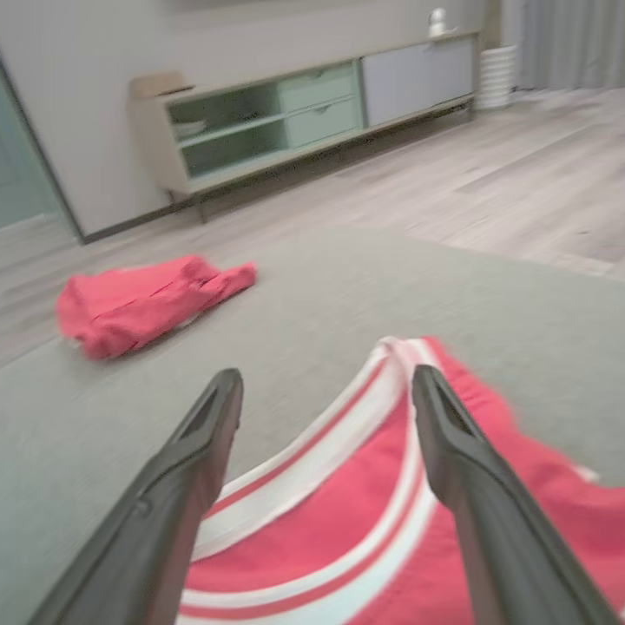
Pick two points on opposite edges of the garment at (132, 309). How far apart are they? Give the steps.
Real size ≈ 16.7 cm
Edge pixels: (59, 322), (237, 291)
Size in the image = √((237 − 59)² + (322 − 291)²) = 181 px
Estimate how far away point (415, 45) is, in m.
2.15
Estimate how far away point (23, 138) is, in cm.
165.1
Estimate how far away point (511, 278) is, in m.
0.34
